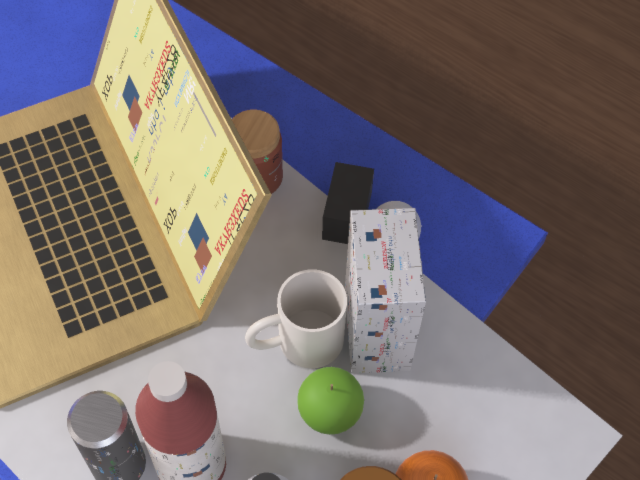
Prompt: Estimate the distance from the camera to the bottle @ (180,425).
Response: 34.8 inches

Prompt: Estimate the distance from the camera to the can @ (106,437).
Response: 36.3 inches

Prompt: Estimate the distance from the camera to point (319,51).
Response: 93.0 inches

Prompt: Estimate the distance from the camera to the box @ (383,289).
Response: 37.9 inches

